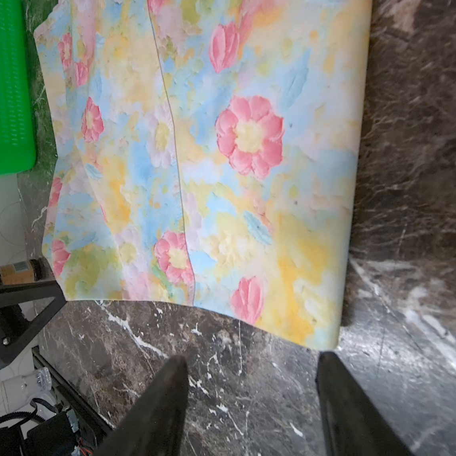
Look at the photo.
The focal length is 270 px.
hand-cam up/down offset from the gripper's centerline to the cloth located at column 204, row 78 = Up by 8.4 cm
end effector lateral offset to the cloth = Left by 3.0 cm
the cloth along-axis offset from fingertips = 13.2 cm
